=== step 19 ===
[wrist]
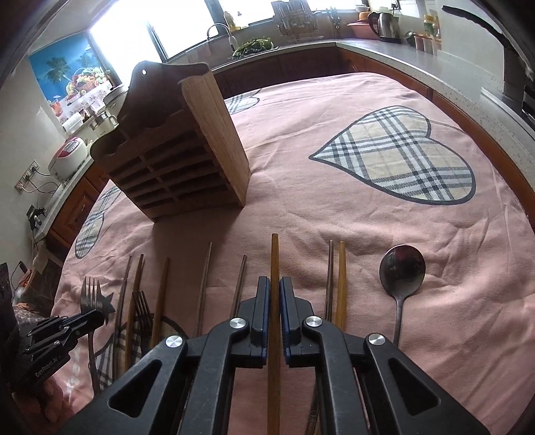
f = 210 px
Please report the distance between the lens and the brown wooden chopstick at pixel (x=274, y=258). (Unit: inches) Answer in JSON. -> {"result_in": 5.5}
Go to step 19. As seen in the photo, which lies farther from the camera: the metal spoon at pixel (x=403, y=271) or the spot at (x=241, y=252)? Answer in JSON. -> {"result": "spot at (x=241, y=252)"}
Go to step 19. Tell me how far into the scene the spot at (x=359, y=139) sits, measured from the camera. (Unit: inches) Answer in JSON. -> {"result_in": 8.9}
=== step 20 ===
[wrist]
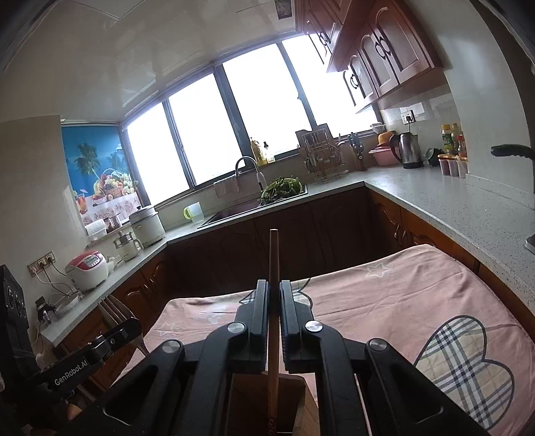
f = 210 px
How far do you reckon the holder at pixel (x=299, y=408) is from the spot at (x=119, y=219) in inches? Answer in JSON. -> {"result_in": 85.0}
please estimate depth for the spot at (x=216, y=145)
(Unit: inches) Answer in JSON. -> {"result_in": 79.1}
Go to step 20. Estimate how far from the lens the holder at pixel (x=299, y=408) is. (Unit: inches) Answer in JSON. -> {"result_in": 4.4}
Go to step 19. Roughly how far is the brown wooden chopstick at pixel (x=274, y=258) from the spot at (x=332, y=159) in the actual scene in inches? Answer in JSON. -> {"result_in": 5.6}
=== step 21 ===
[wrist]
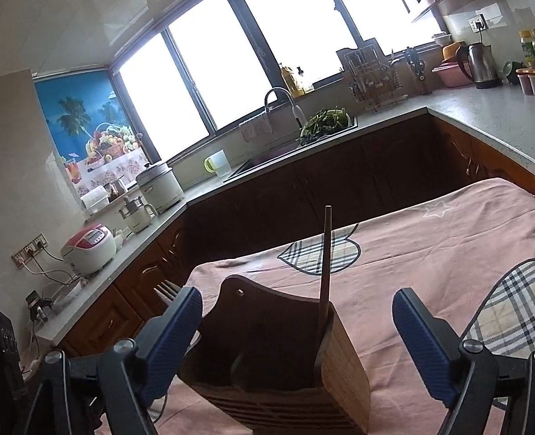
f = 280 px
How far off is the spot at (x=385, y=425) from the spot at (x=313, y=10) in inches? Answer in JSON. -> {"result_in": 86.4}
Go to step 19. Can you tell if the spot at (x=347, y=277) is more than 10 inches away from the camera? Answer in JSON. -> {"result": false}
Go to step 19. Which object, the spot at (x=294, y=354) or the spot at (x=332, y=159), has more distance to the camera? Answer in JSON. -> {"result": "spot at (x=332, y=159)"}
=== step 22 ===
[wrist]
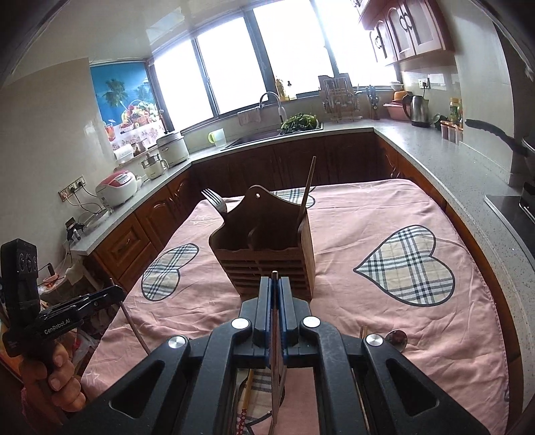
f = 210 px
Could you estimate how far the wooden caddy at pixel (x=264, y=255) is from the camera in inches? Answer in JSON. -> {"result_in": 11.7}
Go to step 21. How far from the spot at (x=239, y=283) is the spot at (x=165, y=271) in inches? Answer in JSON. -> {"result_in": 50.1}
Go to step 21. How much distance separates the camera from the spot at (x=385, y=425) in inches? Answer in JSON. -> {"result_in": 7.7}
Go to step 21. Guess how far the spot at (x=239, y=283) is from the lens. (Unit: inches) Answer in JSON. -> {"result_in": 8.9}
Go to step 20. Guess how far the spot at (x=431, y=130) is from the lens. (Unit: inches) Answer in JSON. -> {"result_in": 36.9}
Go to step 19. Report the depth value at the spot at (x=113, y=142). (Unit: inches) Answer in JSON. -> {"result_in": 6.8}
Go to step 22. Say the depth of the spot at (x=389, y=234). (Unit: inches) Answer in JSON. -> {"result_in": 15.9}
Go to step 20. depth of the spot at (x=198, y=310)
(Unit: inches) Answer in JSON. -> {"result_in": 21.0}
